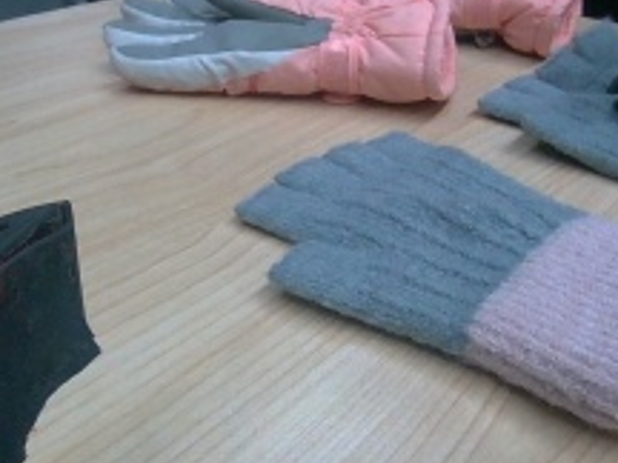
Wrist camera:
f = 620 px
[request] What's the depth of point (278, 132) in this frame? (Unit: centimeters)
[reply] 30.6 cm.
[request] Depth estimate for point (264, 152), please. (Unit: centimeters)
[reply] 28.7 cm.
[request] What is the distance between the camera and point (579, 361)? (Unit: centimeters)
[reply] 15.7 cm.
[request] Is point (301, 430) in excess of 40 cm from the lens?
[reply] No.
